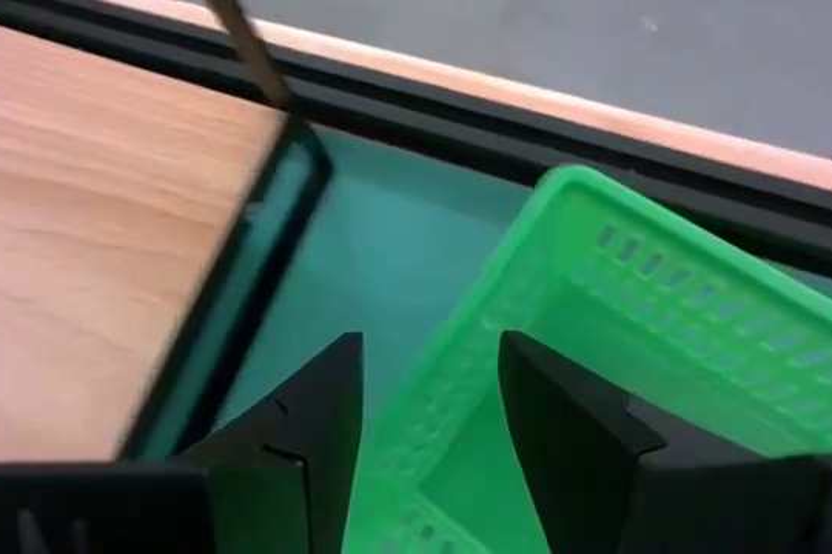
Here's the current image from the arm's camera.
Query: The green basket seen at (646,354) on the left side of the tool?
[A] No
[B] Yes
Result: A
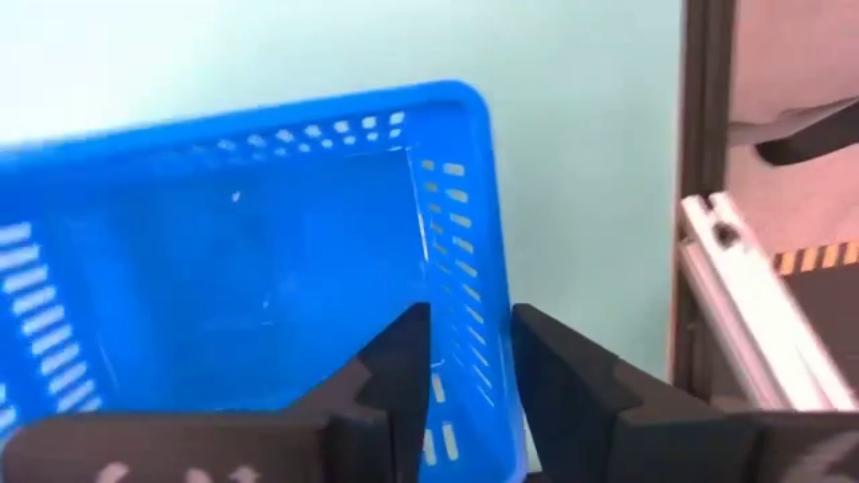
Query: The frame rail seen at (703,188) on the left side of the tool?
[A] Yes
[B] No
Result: B
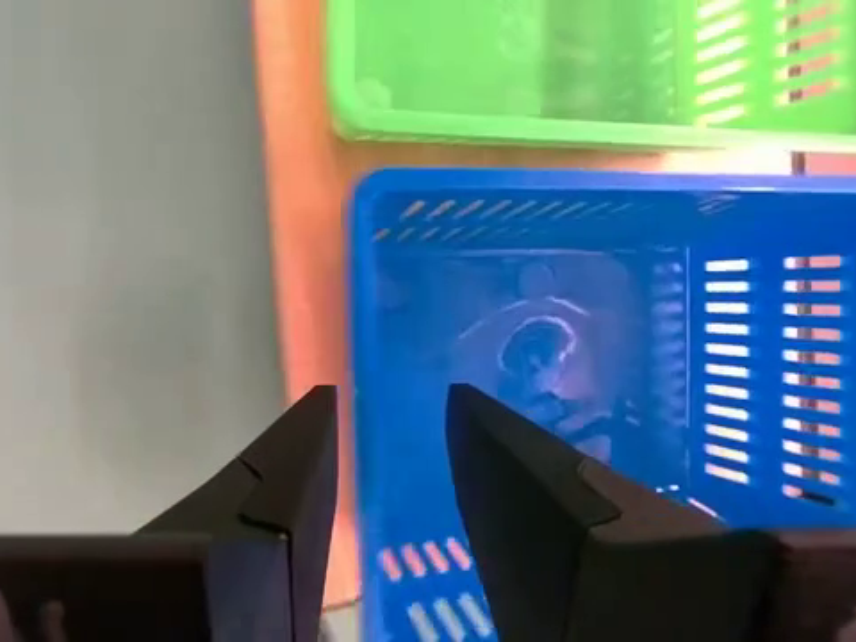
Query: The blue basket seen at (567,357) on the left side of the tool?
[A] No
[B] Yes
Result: A
